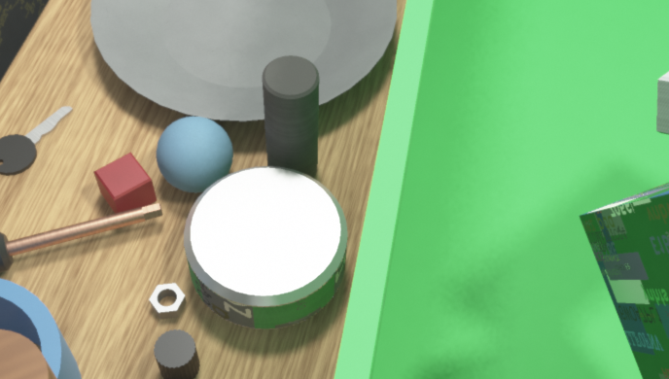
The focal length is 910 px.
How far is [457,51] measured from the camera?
58.5cm

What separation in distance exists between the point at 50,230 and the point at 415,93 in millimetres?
277

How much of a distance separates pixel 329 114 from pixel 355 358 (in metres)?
0.34

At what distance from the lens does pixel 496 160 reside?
1.765 feet

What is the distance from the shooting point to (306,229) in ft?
1.54

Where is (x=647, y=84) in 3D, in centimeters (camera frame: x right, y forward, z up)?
(19.8, 57.5, 6.7)

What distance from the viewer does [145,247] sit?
50.3 cm

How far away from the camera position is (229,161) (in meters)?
0.51

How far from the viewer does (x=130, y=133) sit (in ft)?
1.79

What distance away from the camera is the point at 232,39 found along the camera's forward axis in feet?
1.92

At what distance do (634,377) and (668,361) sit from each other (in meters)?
0.16

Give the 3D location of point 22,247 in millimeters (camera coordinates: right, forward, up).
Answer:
(-165, 484, -31)

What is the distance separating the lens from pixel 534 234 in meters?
0.51

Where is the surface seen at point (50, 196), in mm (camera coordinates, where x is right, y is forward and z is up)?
(-162, 520, -4)

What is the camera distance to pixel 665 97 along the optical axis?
1.097ft
